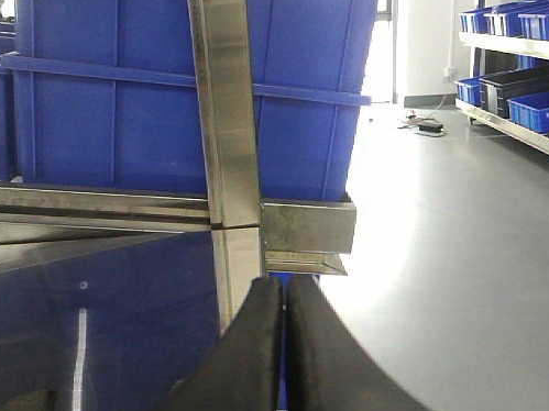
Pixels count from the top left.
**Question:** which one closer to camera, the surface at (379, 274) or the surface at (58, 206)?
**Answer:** surface at (58, 206)

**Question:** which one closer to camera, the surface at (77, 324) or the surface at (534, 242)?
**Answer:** surface at (77, 324)

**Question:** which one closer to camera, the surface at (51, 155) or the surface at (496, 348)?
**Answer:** surface at (51, 155)

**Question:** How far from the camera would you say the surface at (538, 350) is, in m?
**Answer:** 1.76

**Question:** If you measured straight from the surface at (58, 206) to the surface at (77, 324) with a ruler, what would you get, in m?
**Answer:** 0.26

